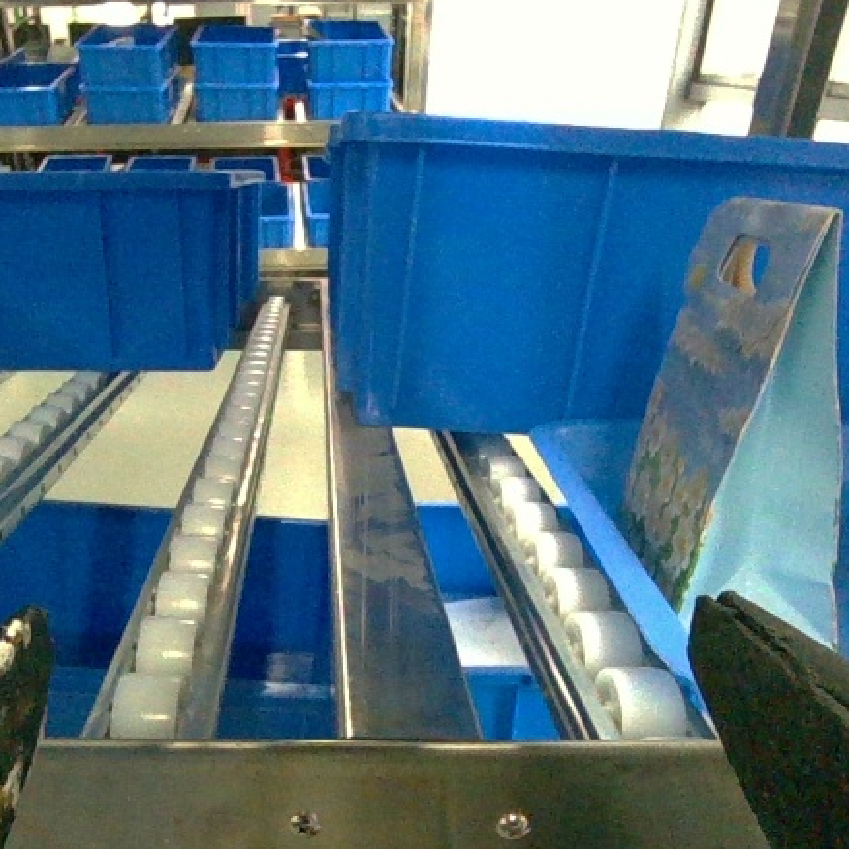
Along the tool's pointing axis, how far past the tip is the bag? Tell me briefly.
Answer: Around 149 mm forward.
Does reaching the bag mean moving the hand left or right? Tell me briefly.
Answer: Hmm, right.
